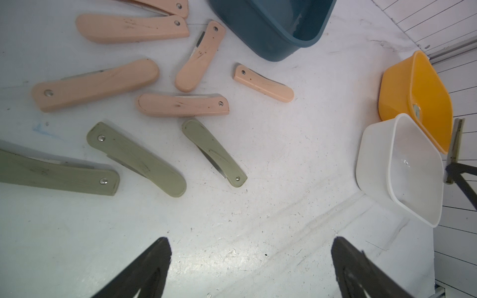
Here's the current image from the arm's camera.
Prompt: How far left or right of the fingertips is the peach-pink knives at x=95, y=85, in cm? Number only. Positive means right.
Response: -13.8

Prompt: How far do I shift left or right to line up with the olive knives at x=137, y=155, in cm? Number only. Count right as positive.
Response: -10.8

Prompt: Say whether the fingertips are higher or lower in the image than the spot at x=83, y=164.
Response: lower

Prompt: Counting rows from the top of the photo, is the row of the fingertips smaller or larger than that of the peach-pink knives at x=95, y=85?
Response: larger

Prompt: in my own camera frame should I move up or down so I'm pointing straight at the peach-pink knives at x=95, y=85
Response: up

